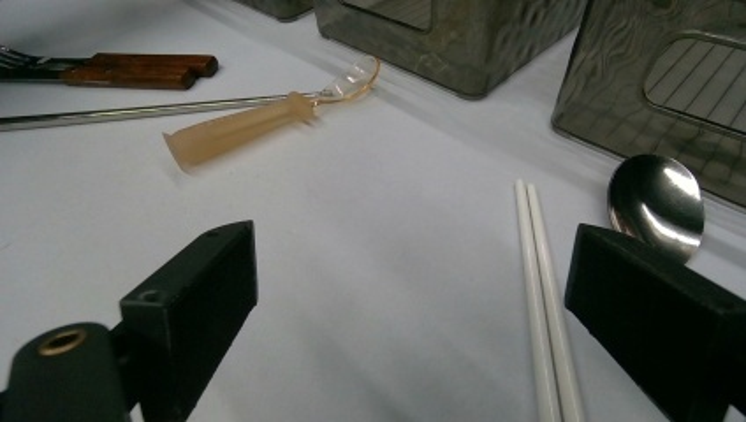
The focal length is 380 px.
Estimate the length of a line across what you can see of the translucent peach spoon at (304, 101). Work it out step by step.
Actual span ≈ 13.0 cm
Edge pixels: (174, 152), (377, 74)
Span in pixels = √((377 − 174)² + (152 − 74)²) = 217 px
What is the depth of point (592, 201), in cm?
17.0
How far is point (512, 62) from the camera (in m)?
0.228
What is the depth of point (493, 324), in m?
0.136
